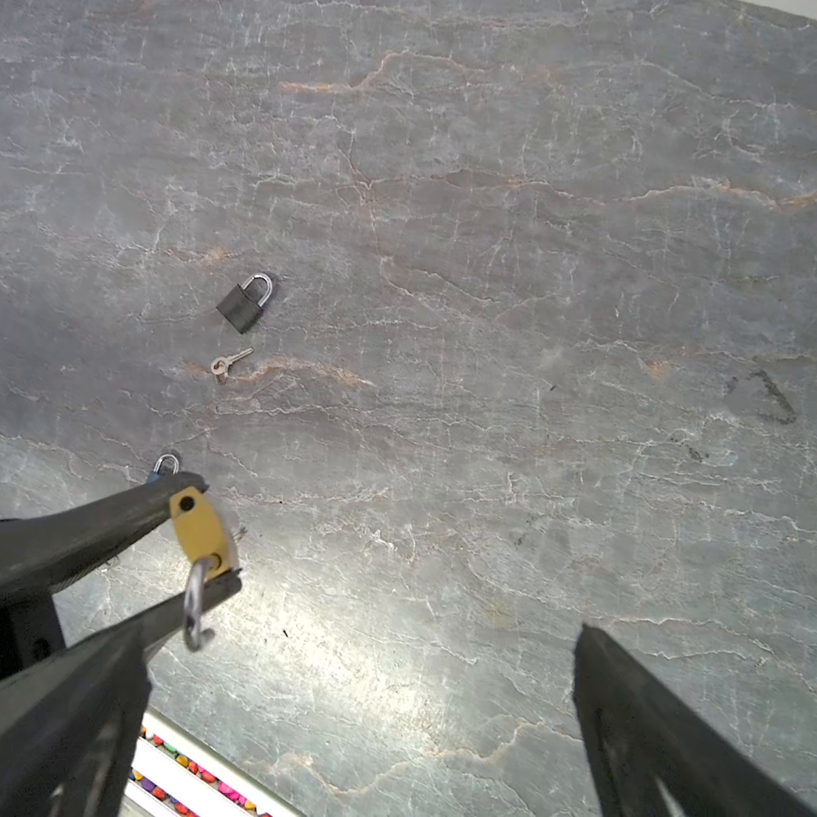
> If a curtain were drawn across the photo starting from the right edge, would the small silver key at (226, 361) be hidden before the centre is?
no
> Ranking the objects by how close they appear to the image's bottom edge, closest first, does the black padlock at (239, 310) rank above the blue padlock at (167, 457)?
no
